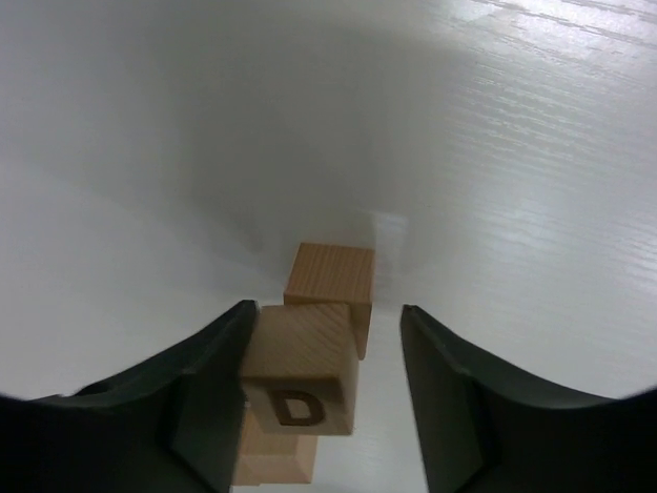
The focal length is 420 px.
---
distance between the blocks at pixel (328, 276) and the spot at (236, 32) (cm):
8.0
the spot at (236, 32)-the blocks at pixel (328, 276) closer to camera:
spot at (236, 32)
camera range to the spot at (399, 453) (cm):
24.1
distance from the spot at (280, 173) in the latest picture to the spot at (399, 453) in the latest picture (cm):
18.7
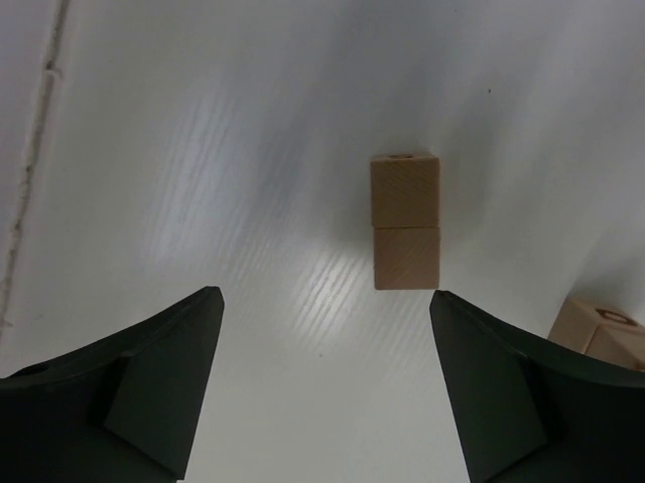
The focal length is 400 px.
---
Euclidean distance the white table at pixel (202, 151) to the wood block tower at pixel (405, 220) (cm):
11.0
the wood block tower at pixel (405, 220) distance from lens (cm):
17.4
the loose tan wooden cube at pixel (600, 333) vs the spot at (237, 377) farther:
spot at (237, 377)
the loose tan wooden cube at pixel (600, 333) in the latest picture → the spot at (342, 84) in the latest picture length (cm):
16.5
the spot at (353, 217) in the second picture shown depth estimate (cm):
20.6
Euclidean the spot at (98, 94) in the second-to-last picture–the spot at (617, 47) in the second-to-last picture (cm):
15.2
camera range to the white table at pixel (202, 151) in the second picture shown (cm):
20.4
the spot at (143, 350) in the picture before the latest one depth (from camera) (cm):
21.1
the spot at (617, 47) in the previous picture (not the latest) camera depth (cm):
10.8
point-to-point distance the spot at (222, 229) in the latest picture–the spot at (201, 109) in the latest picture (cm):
6.3
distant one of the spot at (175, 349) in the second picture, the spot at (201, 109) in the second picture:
spot at (201, 109) in the second picture
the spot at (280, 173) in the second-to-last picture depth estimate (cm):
14.2
